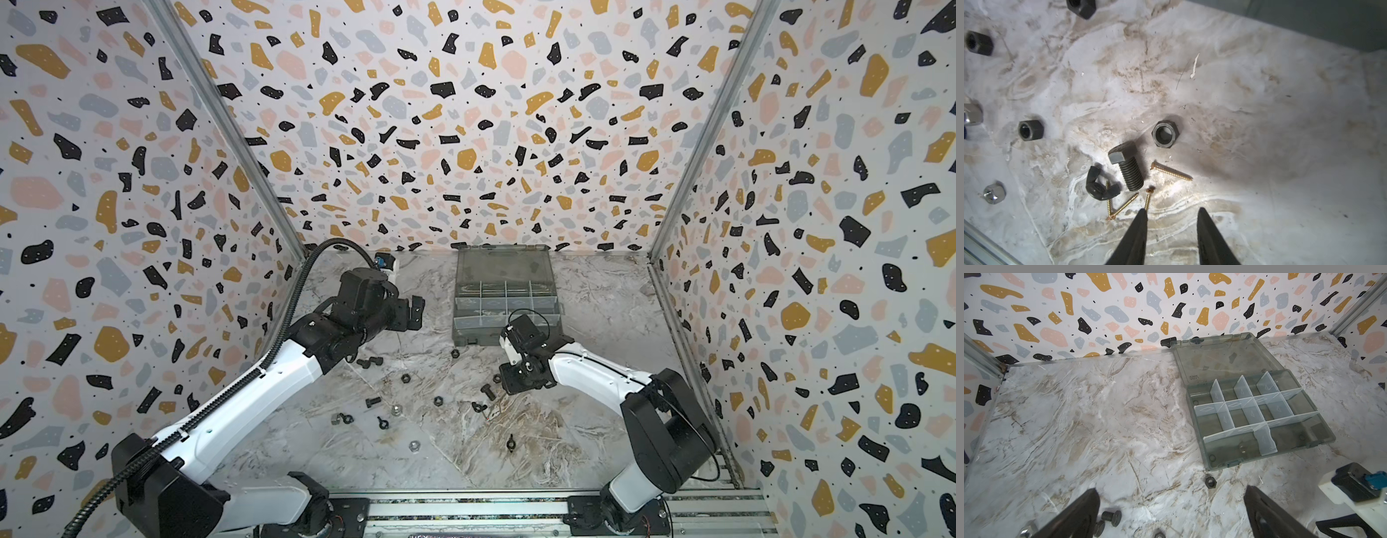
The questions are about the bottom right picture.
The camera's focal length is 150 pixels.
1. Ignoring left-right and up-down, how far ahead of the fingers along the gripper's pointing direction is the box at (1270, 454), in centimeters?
18.0 centimeters.
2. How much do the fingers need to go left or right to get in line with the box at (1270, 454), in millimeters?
Right 212 millimeters.
